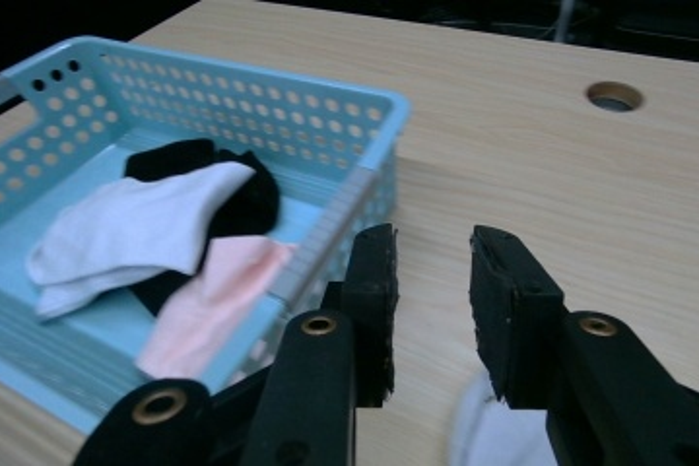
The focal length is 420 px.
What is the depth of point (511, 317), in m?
0.075
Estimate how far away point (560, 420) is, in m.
0.072
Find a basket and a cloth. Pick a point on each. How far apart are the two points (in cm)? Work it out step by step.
Basket: pixel (123, 98), depth ≈ 35.9 cm
Cloth: pixel (125, 235), depth ≈ 24.8 cm
Difference in the image plane ≈ 13.9 cm
Depth difference = 35.9 − 24.8 = 11.1 cm
Distance = √(difference in the image plane² + depth difference²) = √(13.9² + 11.1²) = 17.8 cm
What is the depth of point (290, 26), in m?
0.510
